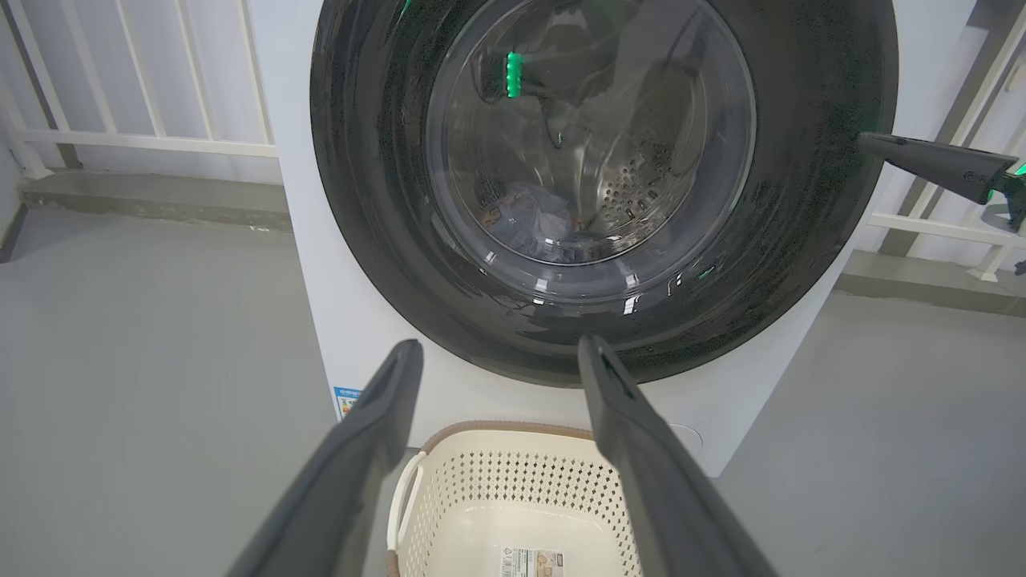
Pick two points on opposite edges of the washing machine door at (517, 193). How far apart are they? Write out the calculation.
Physical size ≈ 44.1 cm
Edges: (326, 193), (870, 193)
Size in the image = 870 - 326 = 544 px
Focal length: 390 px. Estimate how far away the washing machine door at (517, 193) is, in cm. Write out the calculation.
Depth = focal length · physical size / size in the image = 390 · 44.1 / 544 = 31.6 cm
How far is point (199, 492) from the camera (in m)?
0.515
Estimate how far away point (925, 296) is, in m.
1.110
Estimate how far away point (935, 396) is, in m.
0.745
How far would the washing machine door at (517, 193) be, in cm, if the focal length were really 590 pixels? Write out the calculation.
Depth = focal length · physical size / size in the image = 590 · 44.1 / 544 = 47.8 cm
